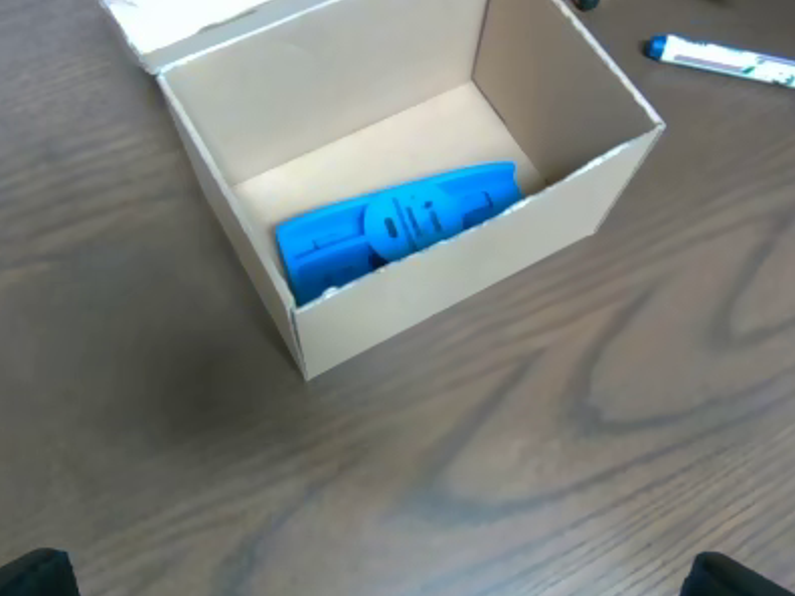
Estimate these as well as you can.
The arm must reach the lid seen at column 174, row 23, starting from the blue eraser seen at column 339, row 242; which direction across the image is that, left or right? left
Would lifting the lid seen at column 174, row 23 straight up in the picture leave it on the left side of the image? yes
